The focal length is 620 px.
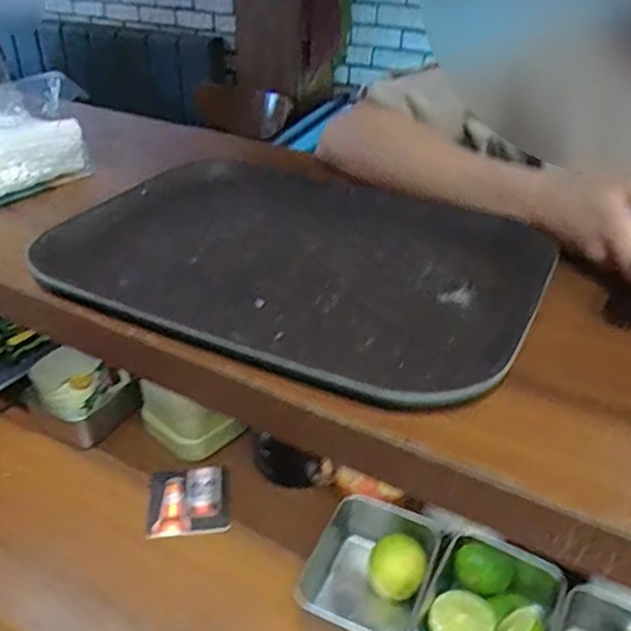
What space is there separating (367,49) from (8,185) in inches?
80.18

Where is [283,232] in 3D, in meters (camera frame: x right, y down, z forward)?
(-0.026, -0.066, 0.497)

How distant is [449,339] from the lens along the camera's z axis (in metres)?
0.382

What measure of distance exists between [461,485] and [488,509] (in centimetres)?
1.7

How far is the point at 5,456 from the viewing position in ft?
2.466

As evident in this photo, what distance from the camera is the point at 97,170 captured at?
621 mm

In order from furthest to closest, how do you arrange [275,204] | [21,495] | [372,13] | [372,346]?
[372,13] → [21,495] → [275,204] → [372,346]

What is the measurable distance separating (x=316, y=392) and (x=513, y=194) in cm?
25.9

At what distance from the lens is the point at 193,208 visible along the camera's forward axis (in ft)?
1.733

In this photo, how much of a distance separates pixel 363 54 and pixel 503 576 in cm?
212.7

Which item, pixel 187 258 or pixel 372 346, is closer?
pixel 372 346

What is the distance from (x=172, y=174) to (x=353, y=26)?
1941 mm

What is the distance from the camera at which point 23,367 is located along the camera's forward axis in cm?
81.9

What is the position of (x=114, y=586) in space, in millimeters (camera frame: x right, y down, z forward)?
(-216, 291, 668)

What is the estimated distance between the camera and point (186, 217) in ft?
1.680

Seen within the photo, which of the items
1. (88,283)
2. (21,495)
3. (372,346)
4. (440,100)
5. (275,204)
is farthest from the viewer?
(21,495)

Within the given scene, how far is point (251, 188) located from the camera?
56.8 centimetres

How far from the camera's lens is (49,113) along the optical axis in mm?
591

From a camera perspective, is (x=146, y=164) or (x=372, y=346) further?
(x=146, y=164)

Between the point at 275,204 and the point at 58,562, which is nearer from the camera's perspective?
the point at 275,204

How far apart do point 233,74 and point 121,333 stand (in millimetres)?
2355

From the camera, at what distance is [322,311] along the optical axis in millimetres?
406

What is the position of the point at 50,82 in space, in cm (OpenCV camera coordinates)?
(-25.5, -22.4, 59.9)
